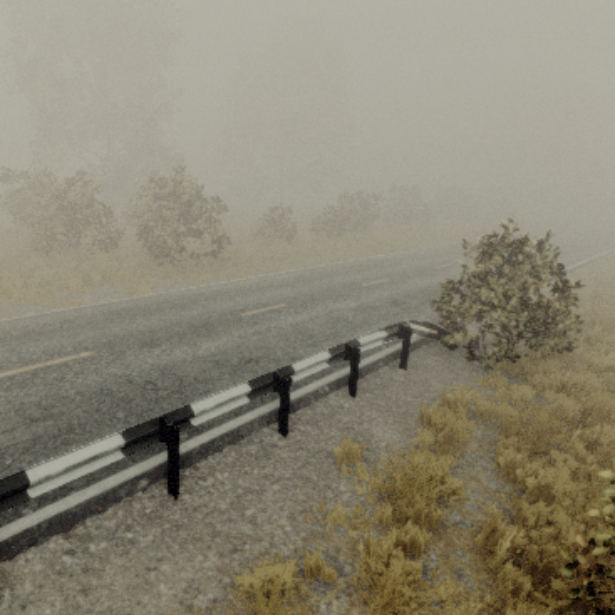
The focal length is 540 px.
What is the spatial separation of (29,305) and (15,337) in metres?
3.75

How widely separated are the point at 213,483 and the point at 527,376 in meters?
7.05

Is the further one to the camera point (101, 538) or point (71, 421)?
point (71, 421)

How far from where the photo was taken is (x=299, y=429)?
25.6ft

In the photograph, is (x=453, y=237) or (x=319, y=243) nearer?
(x=319, y=243)

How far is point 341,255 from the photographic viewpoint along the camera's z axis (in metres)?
26.0

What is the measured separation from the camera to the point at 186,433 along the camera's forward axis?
23.2 ft

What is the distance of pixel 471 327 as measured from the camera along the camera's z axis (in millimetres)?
14198

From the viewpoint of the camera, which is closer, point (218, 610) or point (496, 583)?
point (218, 610)

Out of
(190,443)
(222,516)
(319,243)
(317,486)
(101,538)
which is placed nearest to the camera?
(101,538)

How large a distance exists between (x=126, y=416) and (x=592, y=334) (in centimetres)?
1124

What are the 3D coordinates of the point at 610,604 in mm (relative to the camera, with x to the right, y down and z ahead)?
(2504, 2471, 4621)

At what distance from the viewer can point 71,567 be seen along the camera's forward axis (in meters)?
4.74

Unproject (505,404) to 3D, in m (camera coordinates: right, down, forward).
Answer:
(2.87, 1.43, 8.09)

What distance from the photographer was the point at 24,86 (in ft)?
108

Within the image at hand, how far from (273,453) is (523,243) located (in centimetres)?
636

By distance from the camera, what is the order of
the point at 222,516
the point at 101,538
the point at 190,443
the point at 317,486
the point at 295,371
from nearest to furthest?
1. the point at 101,538
2. the point at 222,516
3. the point at 317,486
4. the point at 190,443
5. the point at 295,371

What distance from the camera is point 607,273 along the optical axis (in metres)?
25.3

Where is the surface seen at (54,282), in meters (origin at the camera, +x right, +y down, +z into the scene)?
(-8.22, -0.81, 16.82)

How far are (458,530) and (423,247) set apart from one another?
87.3 ft
